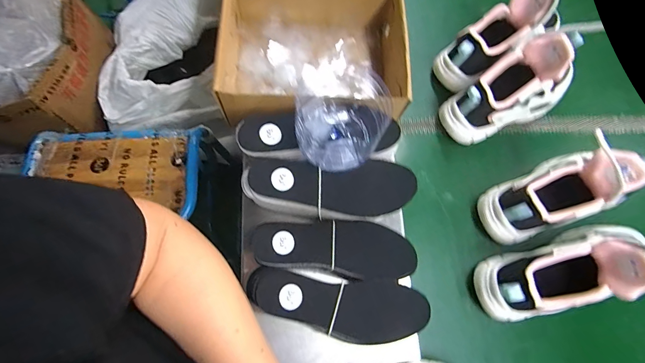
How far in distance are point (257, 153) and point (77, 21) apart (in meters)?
0.889

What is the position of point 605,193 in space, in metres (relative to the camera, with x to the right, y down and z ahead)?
(0.387, 0.016, 0.454)

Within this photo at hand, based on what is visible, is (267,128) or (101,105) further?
(101,105)

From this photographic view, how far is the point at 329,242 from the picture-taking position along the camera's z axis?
434 mm

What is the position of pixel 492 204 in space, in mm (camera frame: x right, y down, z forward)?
(262, 36, 513)

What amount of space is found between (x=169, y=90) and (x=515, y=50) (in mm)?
870

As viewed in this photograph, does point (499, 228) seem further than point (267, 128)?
Yes

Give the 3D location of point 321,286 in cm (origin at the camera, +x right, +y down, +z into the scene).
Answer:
(-0.1, 13.0, 41.1)

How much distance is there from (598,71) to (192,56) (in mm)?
1116

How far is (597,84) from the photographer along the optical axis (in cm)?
74.1

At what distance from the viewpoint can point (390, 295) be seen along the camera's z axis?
417 mm

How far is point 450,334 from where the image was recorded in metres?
0.484

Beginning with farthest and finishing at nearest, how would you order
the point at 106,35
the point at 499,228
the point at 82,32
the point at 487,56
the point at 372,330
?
the point at 106,35 → the point at 82,32 → the point at 487,56 → the point at 499,228 → the point at 372,330

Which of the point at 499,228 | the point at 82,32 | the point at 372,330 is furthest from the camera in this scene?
the point at 82,32

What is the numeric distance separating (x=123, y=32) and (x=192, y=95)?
0.334m

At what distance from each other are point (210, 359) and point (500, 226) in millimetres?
435

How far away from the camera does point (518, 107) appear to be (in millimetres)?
529

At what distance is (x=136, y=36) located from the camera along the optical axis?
3.333ft

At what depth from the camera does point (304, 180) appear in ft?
1.370

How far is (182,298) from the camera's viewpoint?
0.823 feet

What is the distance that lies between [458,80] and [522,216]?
25.9 cm

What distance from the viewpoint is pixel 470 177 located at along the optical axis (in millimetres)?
557

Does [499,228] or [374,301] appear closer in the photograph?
[374,301]
